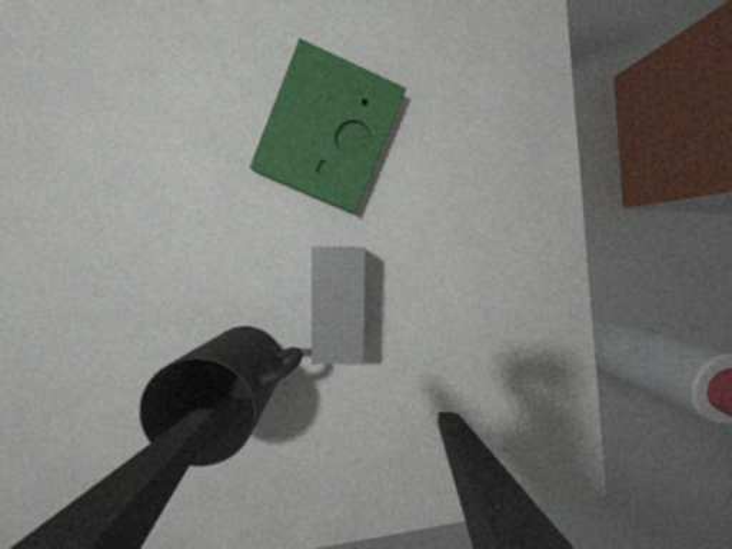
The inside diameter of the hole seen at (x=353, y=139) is 4.1 centimeters.
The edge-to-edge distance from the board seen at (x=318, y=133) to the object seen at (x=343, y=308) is 3.8 centimeters.
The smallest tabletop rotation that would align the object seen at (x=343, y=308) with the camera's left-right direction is 89 deg.
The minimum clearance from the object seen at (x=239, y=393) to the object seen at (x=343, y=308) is 0.9 centimeters.
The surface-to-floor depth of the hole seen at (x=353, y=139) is 0.7 centimeters.
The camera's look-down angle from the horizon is 85 deg.
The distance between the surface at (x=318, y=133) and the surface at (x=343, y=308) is 19.0 centimeters.
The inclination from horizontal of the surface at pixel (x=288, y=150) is 0 deg.
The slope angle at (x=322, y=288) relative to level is 0 deg.
